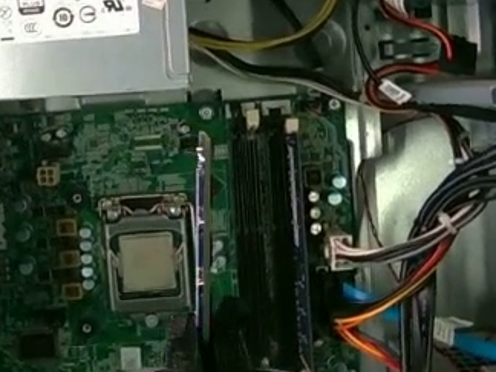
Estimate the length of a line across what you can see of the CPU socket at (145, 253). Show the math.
Actual size ≈ 6.6 cm
Edges: (145, 196), (145, 313)
Apparent size = 313 − 196 = 117 px
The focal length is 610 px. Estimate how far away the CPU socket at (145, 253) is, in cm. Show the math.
Depth = focal length × actual size ÷ apparent size = 610 × 6.6 ÷ 117 = 34.4 cm
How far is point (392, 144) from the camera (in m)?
0.361
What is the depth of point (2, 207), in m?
0.345
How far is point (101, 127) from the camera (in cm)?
34.5
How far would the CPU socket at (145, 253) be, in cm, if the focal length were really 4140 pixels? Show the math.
Depth = focal length × actual size ÷ apparent size = 4140 × 6.6 ÷ 117 = 233.5 cm
